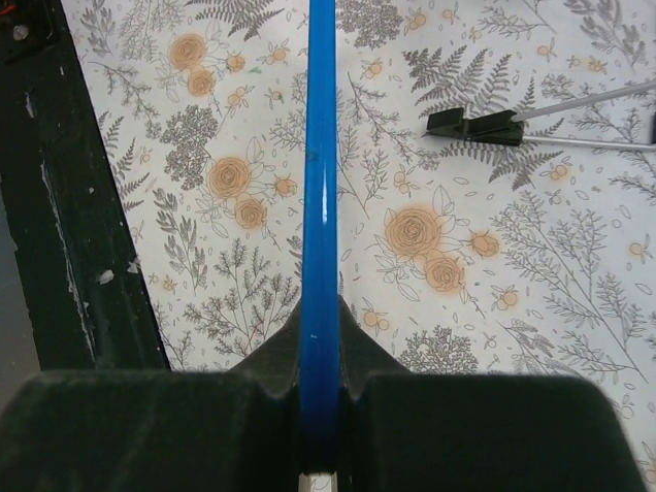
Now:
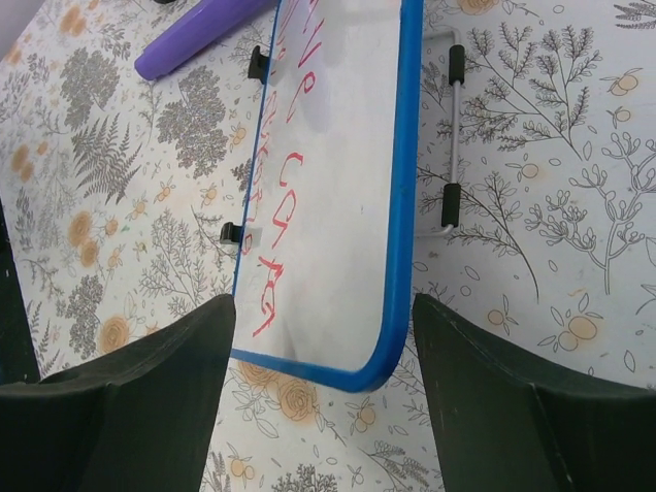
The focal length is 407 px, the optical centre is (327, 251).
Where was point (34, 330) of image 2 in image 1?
[111, 144]
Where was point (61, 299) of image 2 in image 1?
[154, 121]
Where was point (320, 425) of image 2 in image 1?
[463, 298]
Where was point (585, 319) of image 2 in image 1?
out of view
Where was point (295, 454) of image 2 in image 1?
[434, 316]
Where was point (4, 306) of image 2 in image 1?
[61, 108]
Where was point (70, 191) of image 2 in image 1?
[174, 5]
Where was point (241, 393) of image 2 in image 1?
[385, 258]
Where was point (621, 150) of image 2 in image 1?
out of view
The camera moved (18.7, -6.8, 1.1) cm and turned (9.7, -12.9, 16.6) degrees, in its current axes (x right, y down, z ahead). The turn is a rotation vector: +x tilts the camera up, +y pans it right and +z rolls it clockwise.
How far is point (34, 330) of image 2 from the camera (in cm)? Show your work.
Same point in image 1: (111, 144)
Lens distortion: small
Without the rotation = (111, 144) rotated by (-9.7, 12.9, -16.6) degrees = (210, 267)
Parallax in x = 210 - 34 = 176 px
Pixels from centre = 210 - 327 = -117 px
Depth = (focal length * move right - pixels from centre * move ahead) / parallax = (407 * 18.7 - (-117) * 1.1) / 176 = (7610.9 - (-128.7)) / 176 = 7739.6 / 176 = 44.0 cm
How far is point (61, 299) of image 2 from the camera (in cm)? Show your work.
Same point in image 1: (154, 121)
Lens distortion: small
Without the rotation = (154, 121) rotated by (-9.7, 12.9, -16.6) degrees = (240, 236)
Parallax in x = 240 - 61 = 179 px
Pixels from centre = 240 - 327 = -87 px
Depth = (focal length * move right - pixels from centre * move ahead) / parallax = (407 * 18.7 - (-87) * 1.1) / 179 = (7610.9 - (-95.7)) / 179 = 7706.6 / 179 = 43.1 cm
